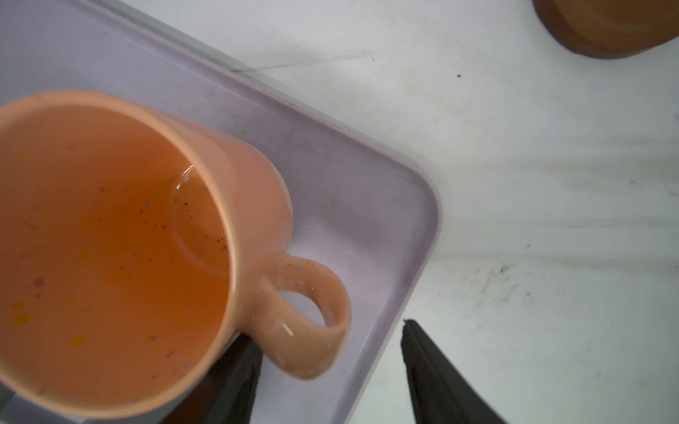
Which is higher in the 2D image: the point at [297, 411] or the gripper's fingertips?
the gripper's fingertips

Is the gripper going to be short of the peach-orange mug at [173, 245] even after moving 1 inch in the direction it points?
yes

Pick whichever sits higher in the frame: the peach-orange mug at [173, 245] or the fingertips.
the peach-orange mug at [173, 245]

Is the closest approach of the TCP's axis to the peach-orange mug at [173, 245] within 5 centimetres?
no

